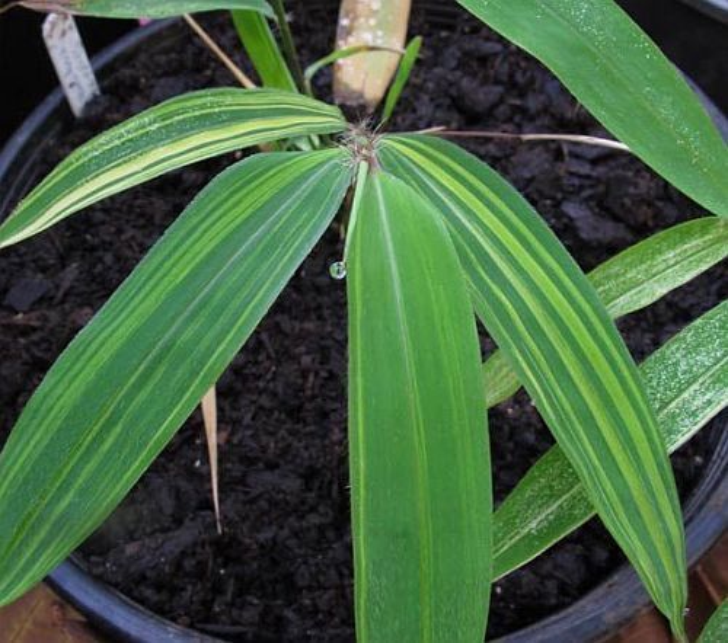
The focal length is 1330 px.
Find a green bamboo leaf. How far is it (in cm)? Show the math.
Position in the image: (559, 354)
Edge pixels: (437, 140), (682, 616)
Apparent size = sqrt((682 - 437)**2 + (616 - 140)**2) = 535 px
Real size ~ 17.0 cm
Distance from the camera = focal length * real size / apparent size = 1330 * 17.0 / 535 = 42.3 cm
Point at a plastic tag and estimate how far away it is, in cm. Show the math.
Position in the image: (70, 60)
Edge pixels: (54, 13), (82, 112)
Apparent size = sqrt((82 - 54)**2 + (112 - 13)**2) = 103 px
Real size ~ 4.6 cm
Distance from the camera = focal length * real size / apparent size = 1330 * 4.6 / 103 = 59.4 cm
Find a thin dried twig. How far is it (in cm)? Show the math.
Position in the image: (527, 137)
Edge pixels: (420, 131), (631, 150)
Apparent size = sqrt((631 - 420)**2 + (150 - 131)**2) = 212 px
Real size ~ 9.5 cm
Distance from the camera = focal length * real size / apparent size = 1330 * 9.5 / 212 = 59.6 cm
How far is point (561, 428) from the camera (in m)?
0.414
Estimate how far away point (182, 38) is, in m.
0.671
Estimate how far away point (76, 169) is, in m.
0.453
